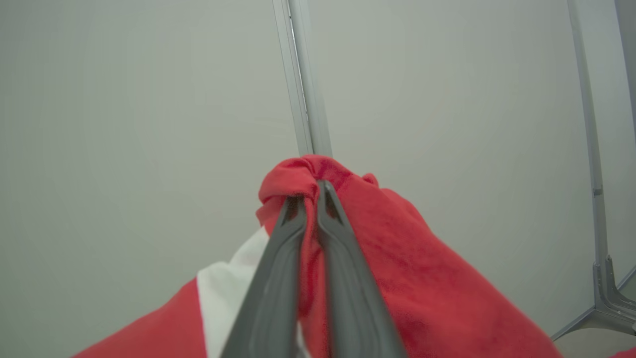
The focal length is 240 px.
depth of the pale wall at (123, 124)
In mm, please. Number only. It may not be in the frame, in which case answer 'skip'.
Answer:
379
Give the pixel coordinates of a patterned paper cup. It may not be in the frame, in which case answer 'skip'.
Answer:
skip
